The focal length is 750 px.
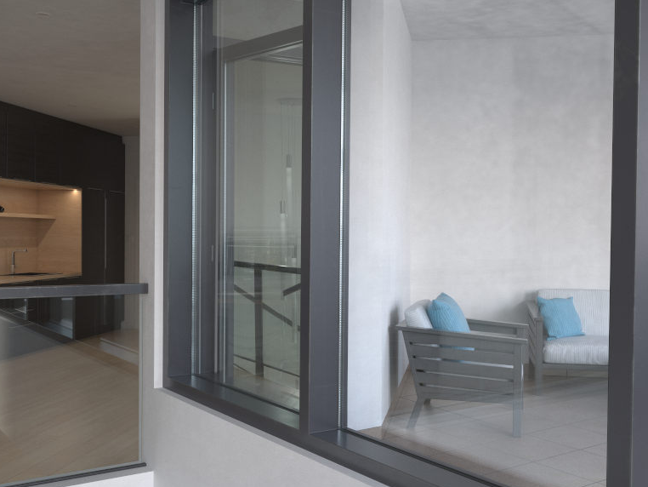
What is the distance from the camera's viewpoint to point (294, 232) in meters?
2.90

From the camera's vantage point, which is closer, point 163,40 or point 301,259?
point 301,259

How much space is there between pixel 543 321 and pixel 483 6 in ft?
2.89

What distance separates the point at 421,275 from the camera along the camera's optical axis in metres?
2.30

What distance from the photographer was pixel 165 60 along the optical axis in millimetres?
3629

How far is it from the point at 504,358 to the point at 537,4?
93 cm

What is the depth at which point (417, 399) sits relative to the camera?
232 centimetres

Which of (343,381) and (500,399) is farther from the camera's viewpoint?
(343,381)

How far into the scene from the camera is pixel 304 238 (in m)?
2.61

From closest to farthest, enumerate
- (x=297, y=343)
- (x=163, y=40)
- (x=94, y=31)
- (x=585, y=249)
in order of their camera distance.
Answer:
1. (x=585, y=249)
2. (x=297, y=343)
3. (x=163, y=40)
4. (x=94, y=31)

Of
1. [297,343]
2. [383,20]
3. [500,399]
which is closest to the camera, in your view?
[500,399]

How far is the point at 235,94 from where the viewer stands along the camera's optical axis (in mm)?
3304

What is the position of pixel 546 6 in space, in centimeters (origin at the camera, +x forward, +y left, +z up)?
(191, -56, 60)

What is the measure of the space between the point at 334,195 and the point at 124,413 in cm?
174

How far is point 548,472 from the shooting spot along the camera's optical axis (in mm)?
1899

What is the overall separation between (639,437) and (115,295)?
2641 millimetres

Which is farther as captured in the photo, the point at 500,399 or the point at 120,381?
the point at 120,381

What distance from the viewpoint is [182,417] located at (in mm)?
3357

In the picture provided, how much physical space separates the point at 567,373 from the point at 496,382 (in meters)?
0.24

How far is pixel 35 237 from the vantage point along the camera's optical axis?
9.51 m

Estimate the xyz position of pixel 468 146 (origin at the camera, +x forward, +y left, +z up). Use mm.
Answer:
(2138, -412, 276)

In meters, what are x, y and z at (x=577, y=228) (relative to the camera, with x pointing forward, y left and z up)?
(1.83, -0.62, 0.04)

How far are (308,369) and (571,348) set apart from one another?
1013mm
